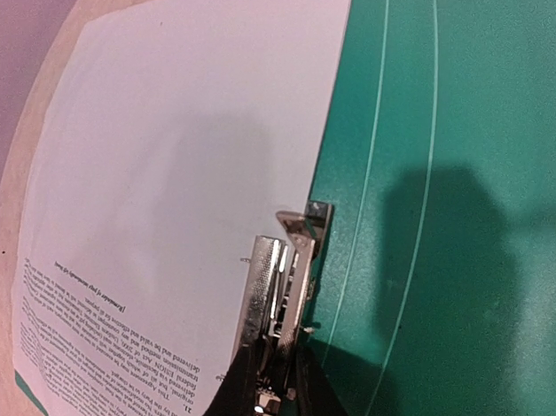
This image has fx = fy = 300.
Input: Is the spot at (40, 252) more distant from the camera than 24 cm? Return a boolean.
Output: false
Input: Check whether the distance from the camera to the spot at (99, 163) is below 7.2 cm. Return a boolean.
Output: false
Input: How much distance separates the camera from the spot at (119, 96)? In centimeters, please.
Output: approximately 13.9 cm
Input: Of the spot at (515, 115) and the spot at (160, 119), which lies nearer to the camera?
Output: the spot at (515, 115)
